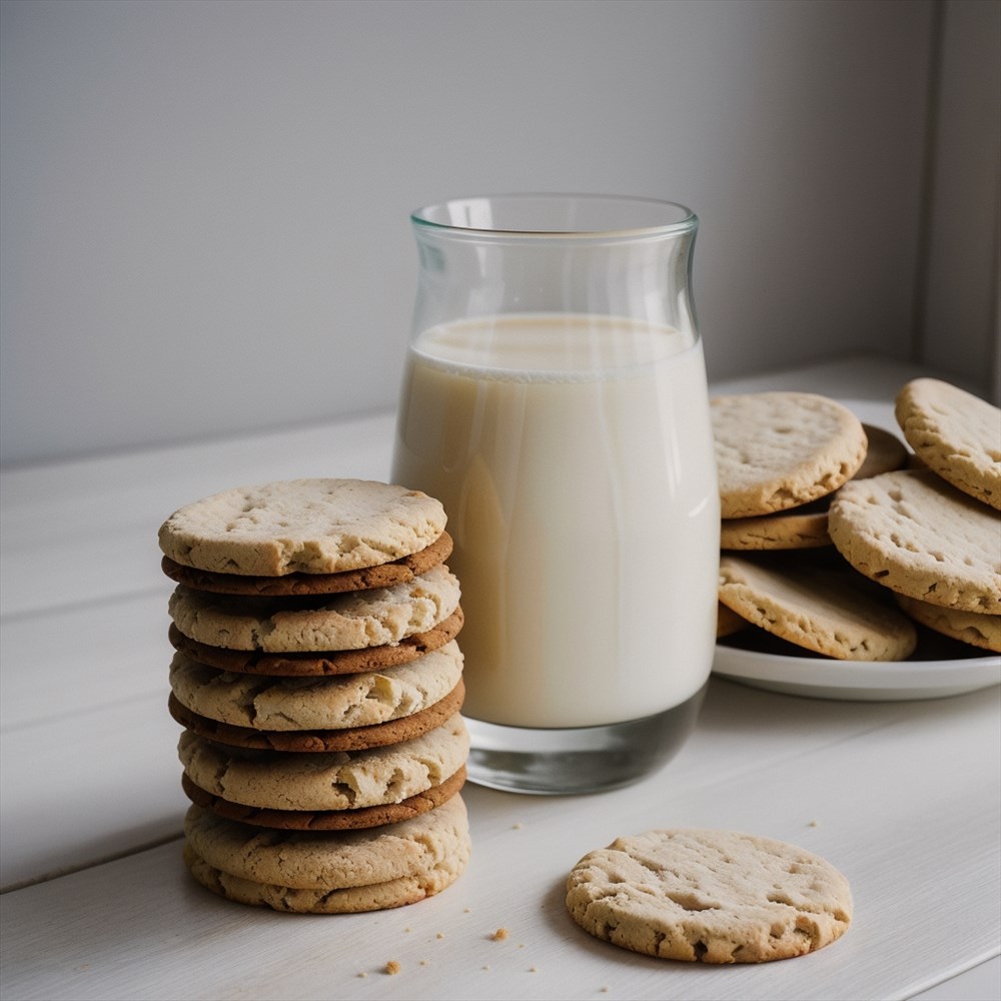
Prompt: To grasp the glass of milk at (x=569, y=478), what opening width is needed? I need it in millimeters.
Response: 74

Prompt: larger object among the glass of milk at (x=569, y=478) and the round cookie at (x=321, y=736)?
Response: glass of milk

Prompt: What depth would a depth sensor at the camera report for the glass of milk at (x=569, y=478)? I need it in millimeters.
Response: 449

